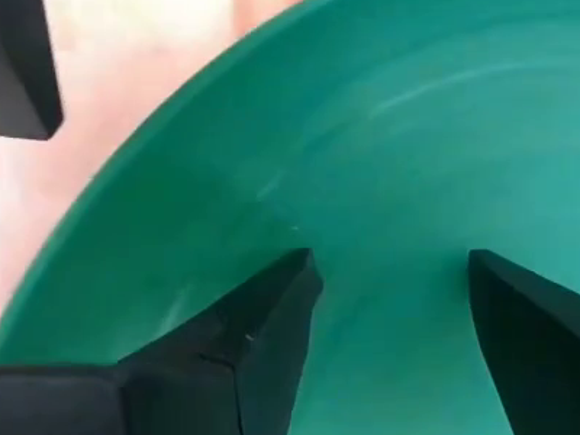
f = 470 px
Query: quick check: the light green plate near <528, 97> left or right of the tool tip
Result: right
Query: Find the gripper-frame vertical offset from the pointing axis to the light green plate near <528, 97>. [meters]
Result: up by 0.037 meters
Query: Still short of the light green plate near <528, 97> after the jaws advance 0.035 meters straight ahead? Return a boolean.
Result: false
